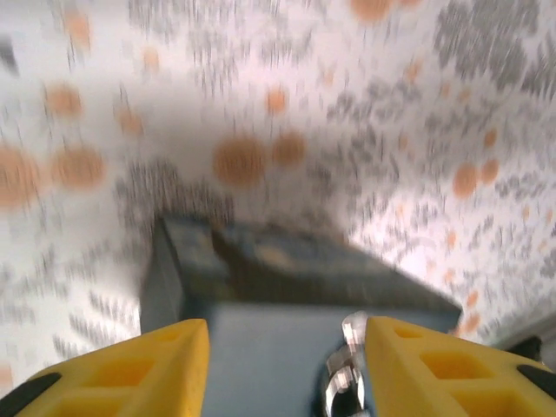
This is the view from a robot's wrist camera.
> Need depth of the spot at pixel x=278, y=272 from the camera.
17.8 centimetres
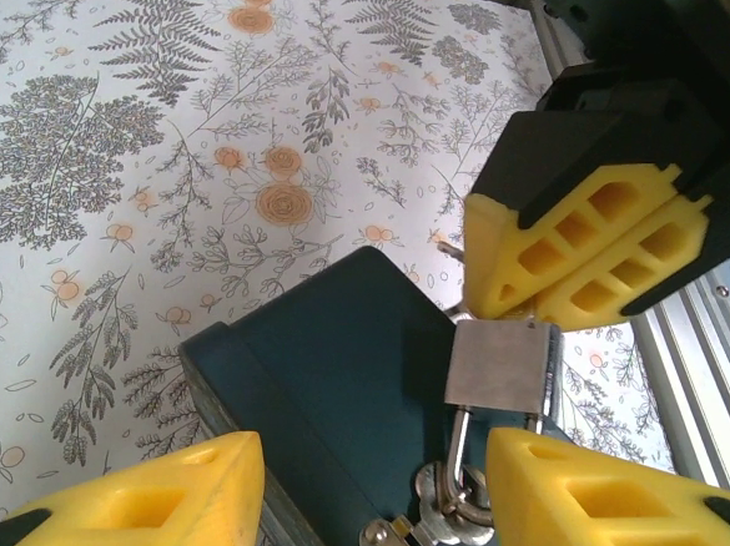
> Need depth of the spot at pixel x=219, y=306 from the camera.
28.8 centimetres
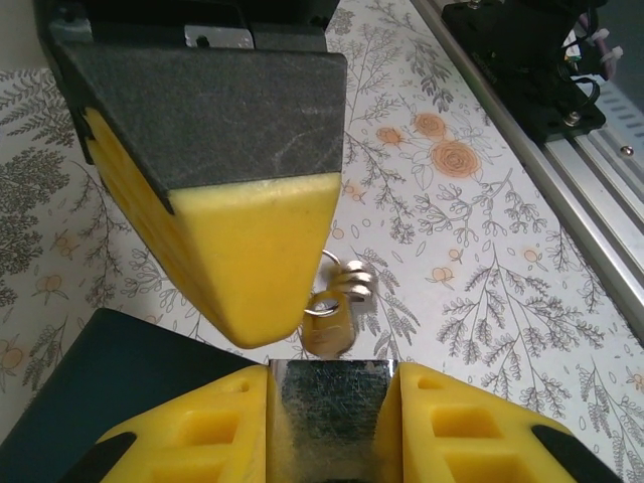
> Need depth of the spot at pixel x=324, y=183 from the camera.
8.0 centimetres
